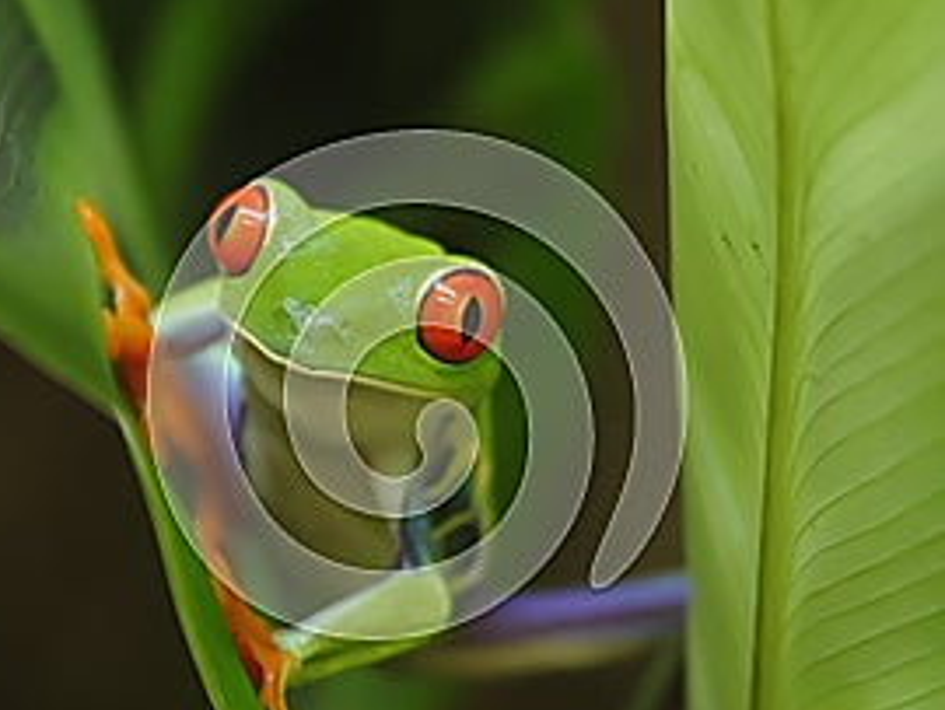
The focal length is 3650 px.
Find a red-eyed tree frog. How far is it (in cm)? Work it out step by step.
Pixel: (379, 417)
Edge pixels: (92, 208), (519, 669)
Span in pixels = √((519 − 92)² + (669 − 208)²) = 628 px
True span ≈ 4.4 cm
Depth = focal length × true span / span in pixels = 3650 × 4.4 / 628 = 25.6 cm
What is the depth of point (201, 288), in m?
0.26
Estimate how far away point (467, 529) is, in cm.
27.0
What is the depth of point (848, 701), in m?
0.26
